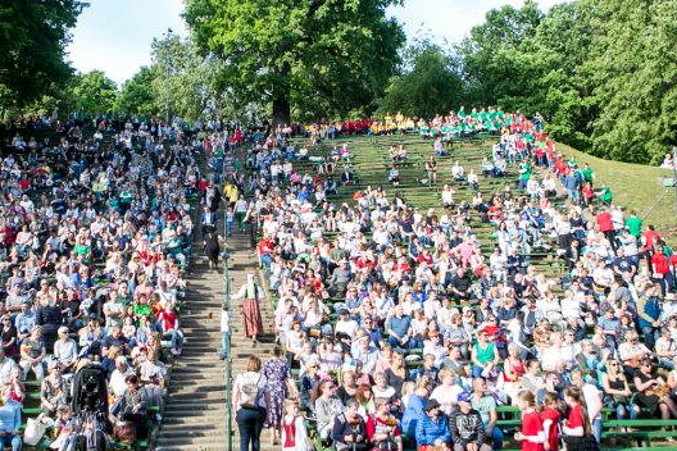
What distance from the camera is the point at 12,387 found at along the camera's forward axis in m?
11.0

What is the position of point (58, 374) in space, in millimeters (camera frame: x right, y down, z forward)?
(-4457, 2381, 11498)

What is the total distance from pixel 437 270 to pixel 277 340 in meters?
5.06

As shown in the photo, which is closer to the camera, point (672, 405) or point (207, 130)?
point (672, 405)

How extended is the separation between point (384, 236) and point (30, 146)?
15103 millimetres

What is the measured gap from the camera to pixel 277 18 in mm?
34116

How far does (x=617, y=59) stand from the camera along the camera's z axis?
36.1m

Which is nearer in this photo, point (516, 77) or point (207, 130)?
point (207, 130)

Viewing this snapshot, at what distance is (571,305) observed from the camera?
635 inches

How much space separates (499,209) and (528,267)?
4.45 metres

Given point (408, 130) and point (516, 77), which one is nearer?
point (408, 130)

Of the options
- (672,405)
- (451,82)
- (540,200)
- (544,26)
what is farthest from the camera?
(544,26)

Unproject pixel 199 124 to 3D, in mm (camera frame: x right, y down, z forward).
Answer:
(-7061, -5108, 36660)

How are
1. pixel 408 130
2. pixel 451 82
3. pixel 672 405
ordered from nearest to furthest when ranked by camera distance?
pixel 672 405 < pixel 408 130 < pixel 451 82

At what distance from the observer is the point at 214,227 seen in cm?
2037

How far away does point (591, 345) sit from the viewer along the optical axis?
14.2 meters

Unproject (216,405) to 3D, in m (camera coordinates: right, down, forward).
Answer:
(-2.26, 3.28, 13.59)

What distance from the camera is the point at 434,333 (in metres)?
13.9

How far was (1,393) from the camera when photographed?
1086 cm

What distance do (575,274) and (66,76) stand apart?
21.4 meters

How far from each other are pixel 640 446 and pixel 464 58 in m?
43.5

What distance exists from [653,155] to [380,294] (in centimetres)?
2646

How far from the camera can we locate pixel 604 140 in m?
43.6
